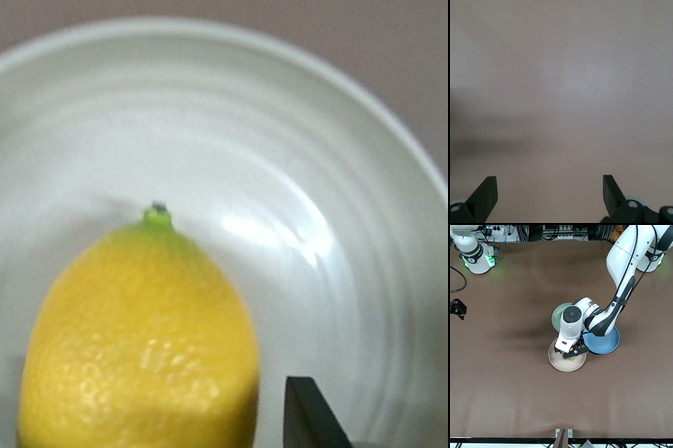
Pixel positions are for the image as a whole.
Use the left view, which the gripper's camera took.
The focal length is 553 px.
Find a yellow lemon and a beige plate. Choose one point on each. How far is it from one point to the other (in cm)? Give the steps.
Yellow lemon: at (141, 374), depth ≈ 12.5 cm
Beige plate: at (339, 203), depth ≈ 17.0 cm
Difference across the image ≈ 7.1 cm
Depth difference = 17.0 - 12.5 = 4.5 cm
Distance = sqrt(difference across the image^2 + depth difference^2) = sqrt(7.1^2 + 4.5^2) = 8.4 cm
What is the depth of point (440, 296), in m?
0.165
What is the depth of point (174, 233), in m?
0.151
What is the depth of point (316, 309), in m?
0.174
